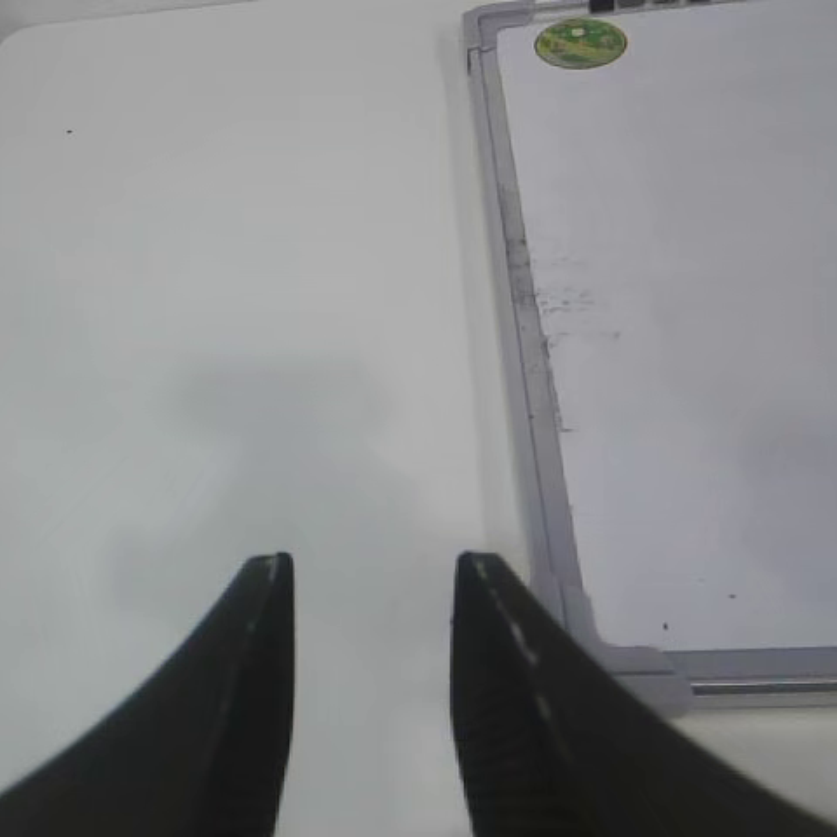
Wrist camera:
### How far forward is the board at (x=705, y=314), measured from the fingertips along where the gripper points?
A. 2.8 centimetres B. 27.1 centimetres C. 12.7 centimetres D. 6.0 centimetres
B

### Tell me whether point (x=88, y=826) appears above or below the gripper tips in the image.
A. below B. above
A

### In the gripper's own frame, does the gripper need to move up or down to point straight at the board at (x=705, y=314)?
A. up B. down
B

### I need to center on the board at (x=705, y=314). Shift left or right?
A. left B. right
B

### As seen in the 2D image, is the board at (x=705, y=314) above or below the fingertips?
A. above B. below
A

